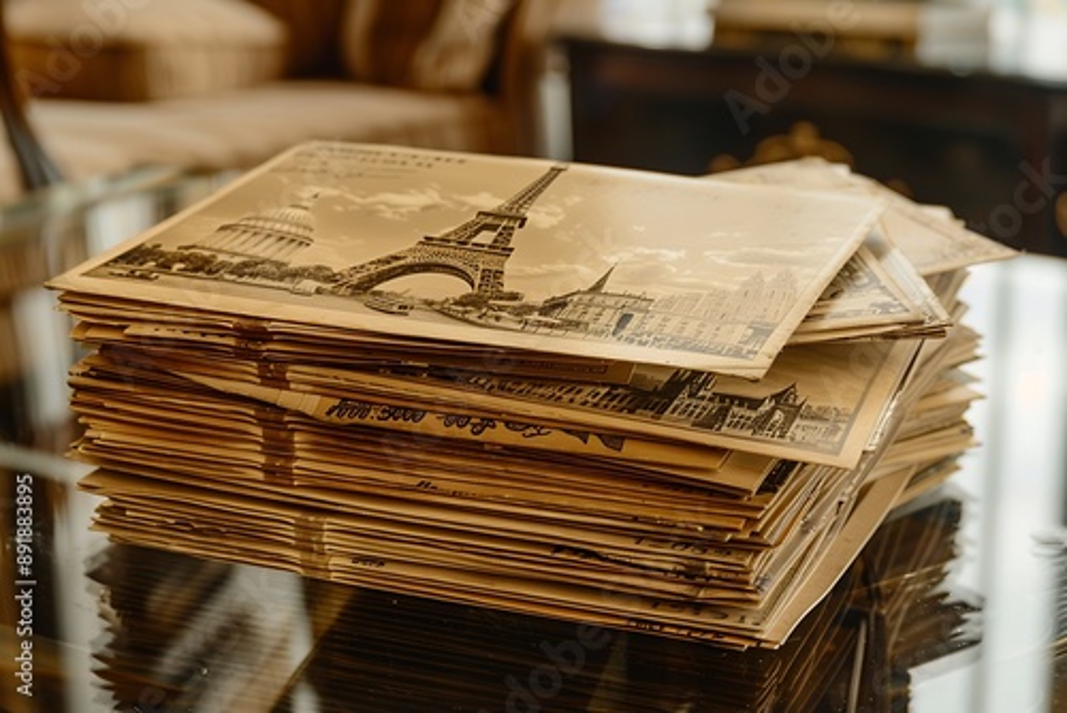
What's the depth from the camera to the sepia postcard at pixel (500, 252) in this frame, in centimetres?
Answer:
40.6
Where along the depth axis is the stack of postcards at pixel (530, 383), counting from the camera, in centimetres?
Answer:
38.1
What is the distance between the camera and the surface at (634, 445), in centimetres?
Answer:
37.3
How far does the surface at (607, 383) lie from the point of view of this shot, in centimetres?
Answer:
38.0
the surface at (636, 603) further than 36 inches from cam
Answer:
no
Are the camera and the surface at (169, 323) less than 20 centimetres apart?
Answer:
no
